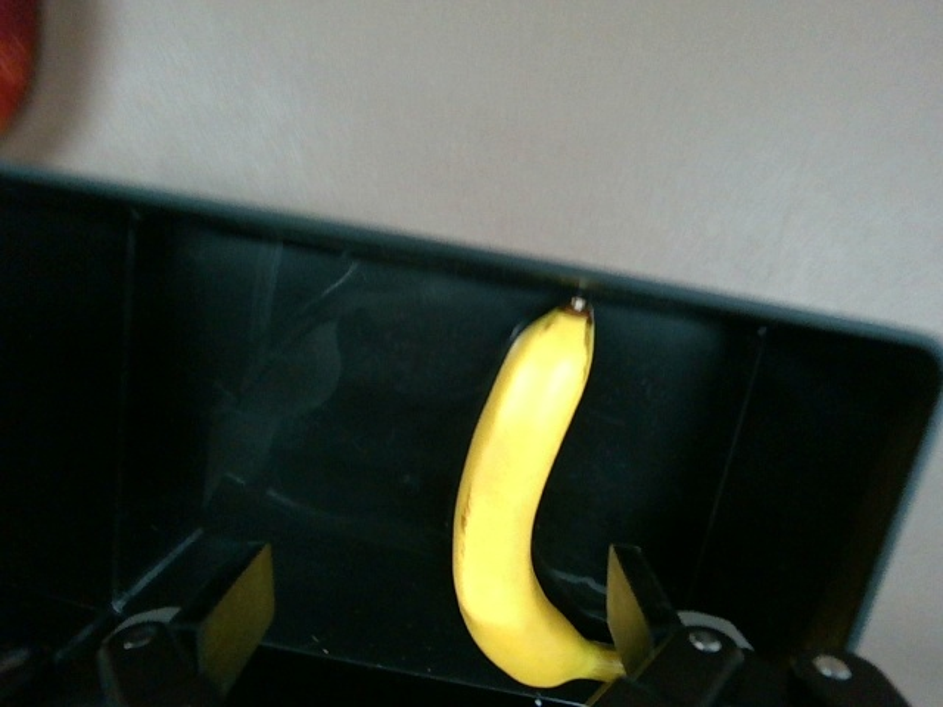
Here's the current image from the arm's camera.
**Question:** Left or right of the gripper: the banana at (x=519, y=629)?
**Answer:** right

**Question:** Homework: given the wrist camera view, must the robot's hand move up or down to point directly at the banana at (x=519, y=629)?
**Answer:** down

